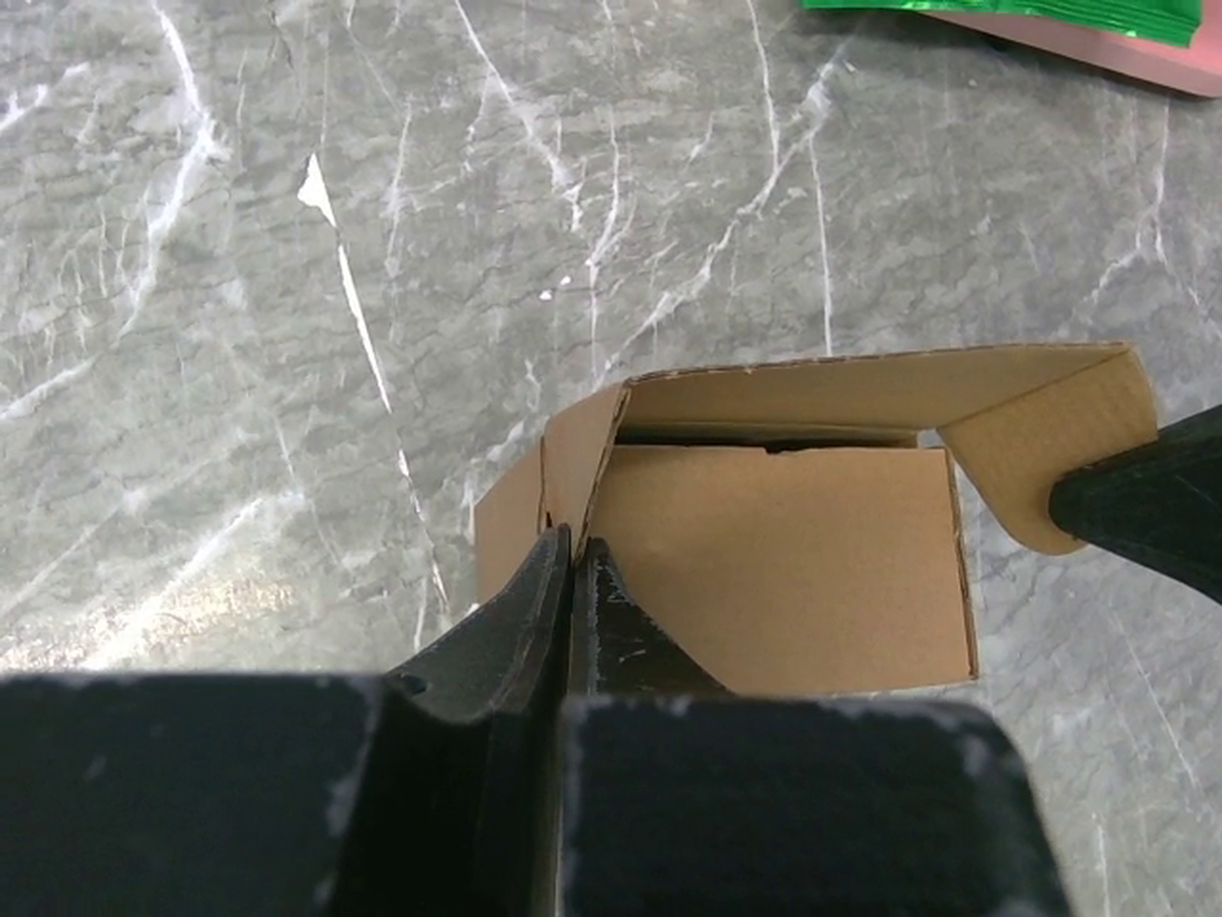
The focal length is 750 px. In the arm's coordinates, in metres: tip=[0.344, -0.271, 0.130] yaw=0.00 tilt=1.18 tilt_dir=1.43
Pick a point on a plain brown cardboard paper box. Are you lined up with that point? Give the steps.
Plain brown cardboard paper box: pixel (799, 562)
Going straight down, the gripper lands at: (482, 601)
Error right in the image ≈ 0.056 m
Error up in the image ≈ 0.002 m
Image right, in the arm's axes = (cos(yaw), sin(yaw)) = (cos(0.00), sin(0.00)) = (1.000, 0.000)
Image up, in the arm's axes = (-sin(yaw), cos(yaw)) = (0.000, 1.000)
Move = error right · image right + error up · image up = 0.056 · (1.000, 0.000) + 0.002 · (0.000, 1.000) = (0.056, 0.002) m
Goal = tip + move = (0.344, -0.271) + (0.056, 0.002) = (0.400, -0.269) m
Length of the move = √(0.056² + 0.002²) = 0.056 m
Lined up (within 0.02 m)? 0.056 ≥ 0.02, so no
